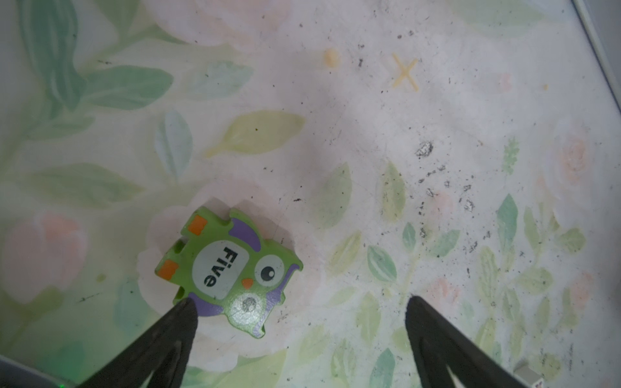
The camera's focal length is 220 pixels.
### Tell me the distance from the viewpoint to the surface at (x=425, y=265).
Depth: 18.6 cm.

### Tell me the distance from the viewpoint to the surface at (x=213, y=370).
Depth: 13.9 cm.

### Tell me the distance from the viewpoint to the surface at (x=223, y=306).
Depth: 12.2 cm.

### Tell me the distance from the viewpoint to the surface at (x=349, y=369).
Depth: 16.8 cm.

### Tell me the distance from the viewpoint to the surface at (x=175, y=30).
Depth: 12.4 cm.

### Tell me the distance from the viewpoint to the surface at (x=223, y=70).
Depth: 13.2 cm.

